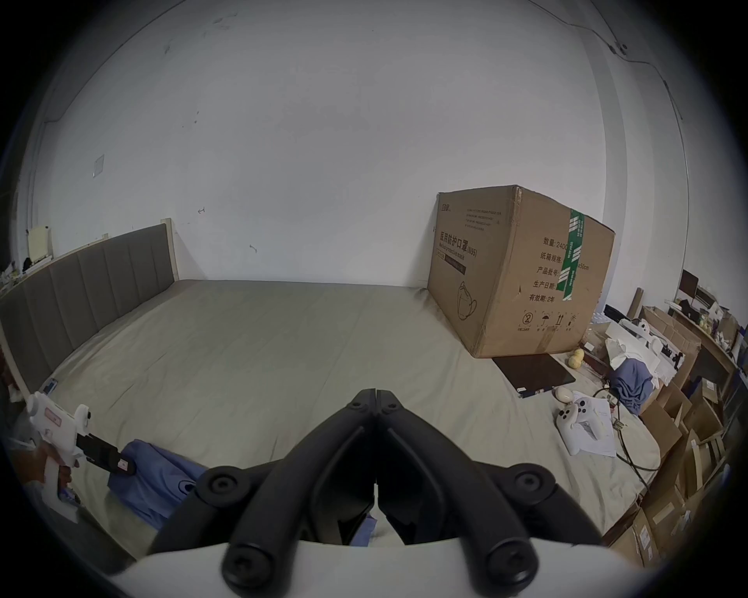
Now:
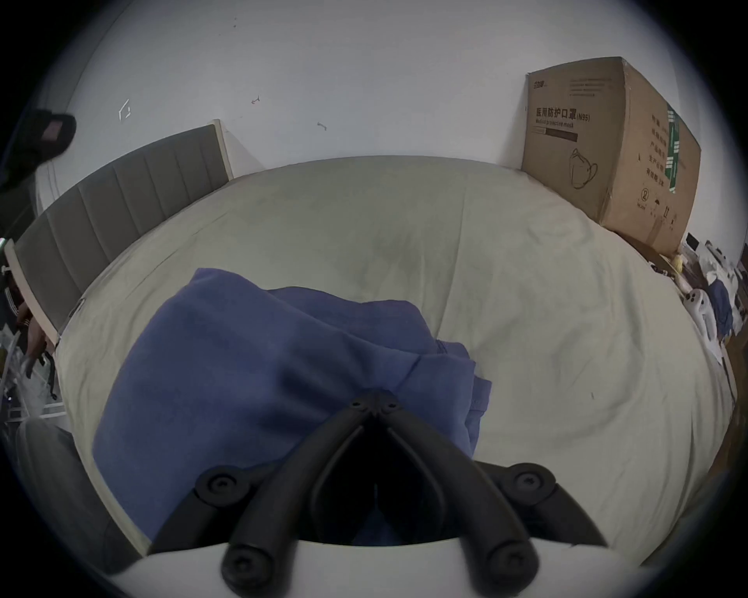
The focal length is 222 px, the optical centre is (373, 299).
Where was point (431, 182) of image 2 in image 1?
[318, 340]
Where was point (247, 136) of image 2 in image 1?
[192, 243]
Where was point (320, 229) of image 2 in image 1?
[226, 404]
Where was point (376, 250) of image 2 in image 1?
[253, 431]
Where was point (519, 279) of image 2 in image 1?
hidden
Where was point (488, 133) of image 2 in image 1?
[396, 257]
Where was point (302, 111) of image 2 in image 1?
[238, 231]
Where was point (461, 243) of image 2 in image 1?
[305, 426]
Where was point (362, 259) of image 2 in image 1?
[245, 437]
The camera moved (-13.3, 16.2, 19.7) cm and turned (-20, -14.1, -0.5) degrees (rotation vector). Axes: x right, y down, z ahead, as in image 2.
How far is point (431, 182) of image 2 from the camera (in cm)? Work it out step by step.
Match in image 1: (318, 340)
Lens distortion: too large to triangulate
Depth by eye ≈ 45.2 cm
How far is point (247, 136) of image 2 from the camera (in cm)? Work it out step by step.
Match in image 1: (192, 243)
Lens distortion: too large to triangulate
Depth by eye ≈ 82.5 cm
